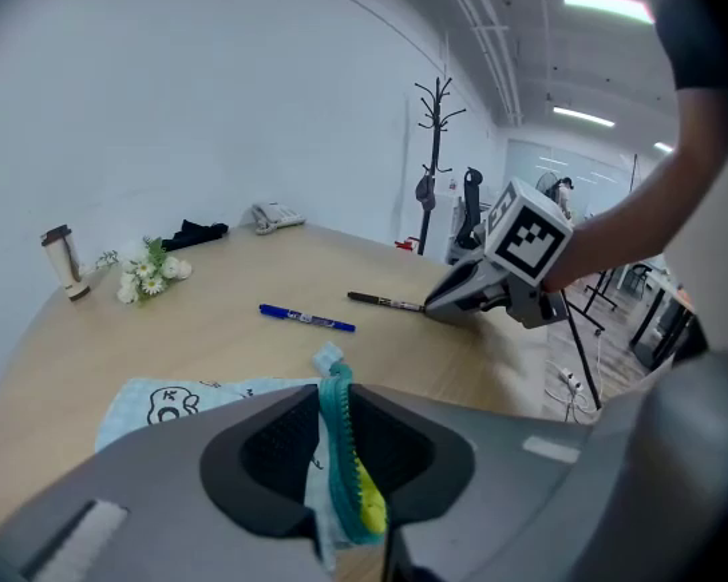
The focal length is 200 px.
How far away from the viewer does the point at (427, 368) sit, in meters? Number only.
0.214
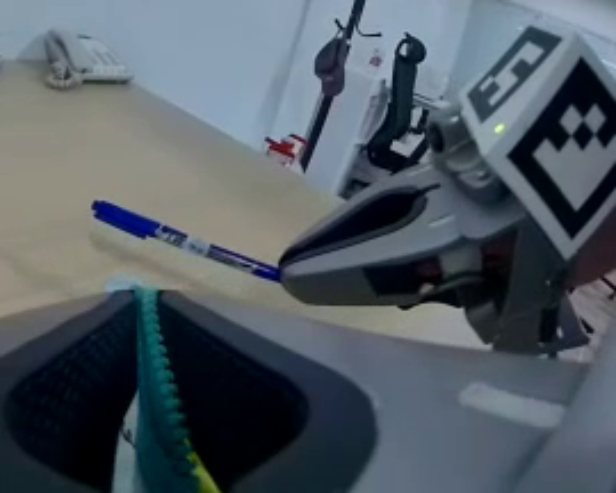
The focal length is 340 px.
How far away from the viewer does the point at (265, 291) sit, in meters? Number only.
0.311
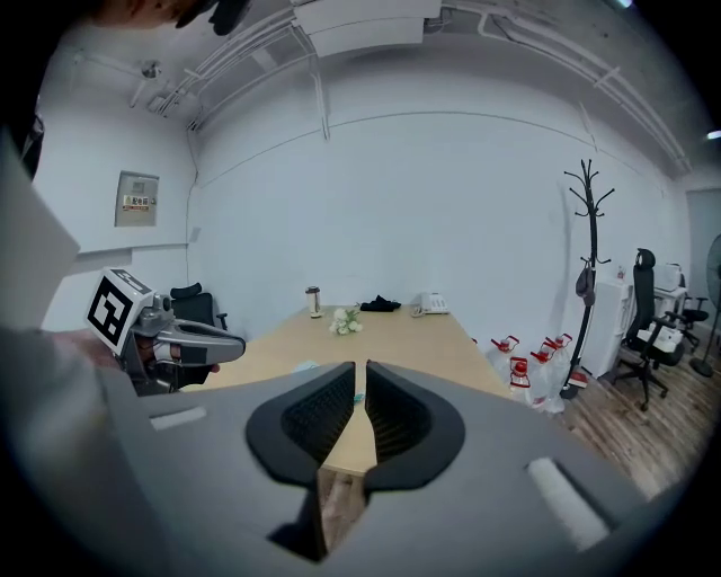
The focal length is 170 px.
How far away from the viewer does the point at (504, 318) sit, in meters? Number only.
1.012
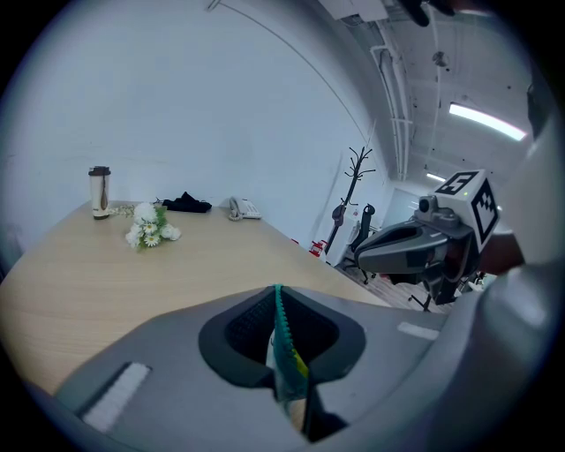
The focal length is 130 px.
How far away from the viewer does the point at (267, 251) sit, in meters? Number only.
0.479
